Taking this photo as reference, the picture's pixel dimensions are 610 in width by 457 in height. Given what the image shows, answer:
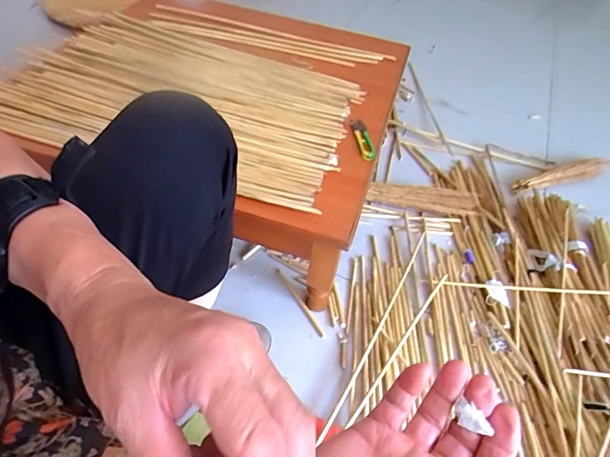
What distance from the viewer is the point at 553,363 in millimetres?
746

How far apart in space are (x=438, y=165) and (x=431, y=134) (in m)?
0.113

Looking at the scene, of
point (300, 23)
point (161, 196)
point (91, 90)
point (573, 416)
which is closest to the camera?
point (161, 196)

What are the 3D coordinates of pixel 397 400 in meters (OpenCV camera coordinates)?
(0.059, 0.110, 0.271)

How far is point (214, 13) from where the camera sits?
104.6 centimetres

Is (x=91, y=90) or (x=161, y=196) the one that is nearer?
(x=161, y=196)

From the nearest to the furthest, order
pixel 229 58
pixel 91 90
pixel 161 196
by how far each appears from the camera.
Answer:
pixel 161 196 → pixel 91 90 → pixel 229 58

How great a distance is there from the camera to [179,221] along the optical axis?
1.227 ft

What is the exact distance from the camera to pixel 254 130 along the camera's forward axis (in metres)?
0.752

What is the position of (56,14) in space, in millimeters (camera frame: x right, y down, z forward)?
(-795, -684, 1341)

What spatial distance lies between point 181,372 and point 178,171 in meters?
0.219

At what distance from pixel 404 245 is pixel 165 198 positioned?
654 millimetres

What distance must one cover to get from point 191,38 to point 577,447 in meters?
1.067

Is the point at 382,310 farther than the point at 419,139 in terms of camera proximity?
No

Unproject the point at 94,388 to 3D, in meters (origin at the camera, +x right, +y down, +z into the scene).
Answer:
(-0.099, 0.075, 0.198)

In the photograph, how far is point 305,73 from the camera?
89.6 centimetres

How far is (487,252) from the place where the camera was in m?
0.926

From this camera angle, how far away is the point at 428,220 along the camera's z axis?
0.983 meters

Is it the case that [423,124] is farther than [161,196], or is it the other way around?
[423,124]

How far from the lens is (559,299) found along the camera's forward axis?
32.14 inches

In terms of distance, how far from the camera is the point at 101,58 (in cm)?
84.4

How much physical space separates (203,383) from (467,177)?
3.454 ft

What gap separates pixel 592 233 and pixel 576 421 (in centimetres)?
47.9
